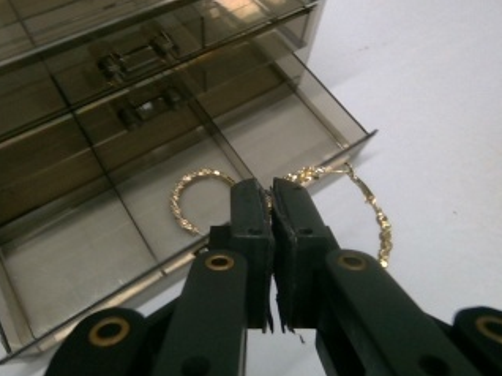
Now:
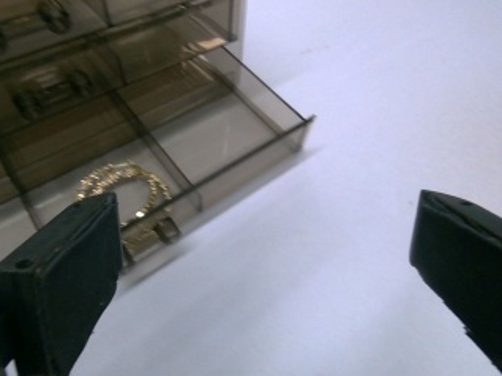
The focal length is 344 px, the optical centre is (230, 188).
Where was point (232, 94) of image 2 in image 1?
[294, 94]
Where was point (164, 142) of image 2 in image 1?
[234, 143]
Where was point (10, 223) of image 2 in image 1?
[105, 212]
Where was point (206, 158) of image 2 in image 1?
[270, 160]
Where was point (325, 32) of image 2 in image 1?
[385, 26]
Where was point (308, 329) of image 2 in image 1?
hidden
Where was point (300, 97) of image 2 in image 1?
[357, 99]
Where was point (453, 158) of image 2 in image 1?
[500, 170]
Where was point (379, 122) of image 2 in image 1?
[432, 129]
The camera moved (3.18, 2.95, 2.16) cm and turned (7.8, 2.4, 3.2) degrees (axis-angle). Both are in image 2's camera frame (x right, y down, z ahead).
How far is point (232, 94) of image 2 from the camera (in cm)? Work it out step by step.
Match in image 1: (294, 94)
Lens distortion: small
With the camera's turn undone = (294, 94) rotated by (-7.8, -2.4, -3.2) degrees = (274, 140)
Disparity in y = 140 - 94 = 46 px
Pixels from centre = 140 - 188 = -48 px
Depth = (focal length * move down - pixels from centre * move ahead) / disparity = (344 * 2.95 - (-48) * 2.16) / 46 = (1014.8 - (-103.68)) / 46 = 1118.48 / 46 = 24.3 cm
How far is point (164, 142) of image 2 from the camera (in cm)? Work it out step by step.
Match in image 1: (234, 143)
Lens distortion: small
With the camera's turn undone = (234, 143) rotated by (-7.8, -2.4, -3.2) degrees = (218, 190)
Disparity in x = 218 - 164 = 54 px
Pixels from centre = 218 - 230 = -12 px
Depth = (focal length * move right - pixels from centre * move ahead) / disparity = (344 * 3.18 - (-12) * 2.16) / 54 = (1093.92 - (-25.92)) / 54 = 1119.84 / 54 = 20.7 cm
